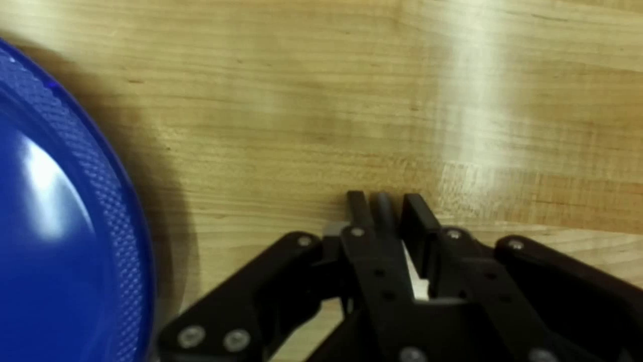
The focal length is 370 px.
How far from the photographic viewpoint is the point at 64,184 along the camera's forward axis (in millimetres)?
163

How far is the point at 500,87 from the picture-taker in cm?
17.3

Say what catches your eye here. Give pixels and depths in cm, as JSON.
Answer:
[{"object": "plate", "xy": [50, 281], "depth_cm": 16.8}, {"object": "pen", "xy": [385, 207], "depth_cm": 17.2}]

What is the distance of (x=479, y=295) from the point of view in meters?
0.091

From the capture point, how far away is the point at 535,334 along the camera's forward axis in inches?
2.95

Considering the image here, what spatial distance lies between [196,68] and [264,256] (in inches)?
3.79

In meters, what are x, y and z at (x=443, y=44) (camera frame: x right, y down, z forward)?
(0.056, -0.062, 0.169)

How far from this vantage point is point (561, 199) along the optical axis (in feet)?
0.596

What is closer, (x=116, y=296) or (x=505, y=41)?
(x=116, y=296)

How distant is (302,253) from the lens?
11.3cm

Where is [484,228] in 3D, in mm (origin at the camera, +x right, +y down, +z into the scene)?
(80, 23, 180)

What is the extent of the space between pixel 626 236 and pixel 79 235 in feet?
0.866

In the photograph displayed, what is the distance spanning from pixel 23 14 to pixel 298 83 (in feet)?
0.388

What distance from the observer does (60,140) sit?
14.0 cm

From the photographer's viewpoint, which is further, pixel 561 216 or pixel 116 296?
pixel 561 216

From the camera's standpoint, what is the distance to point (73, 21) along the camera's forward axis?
6.18 inches

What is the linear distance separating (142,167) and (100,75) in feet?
0.141
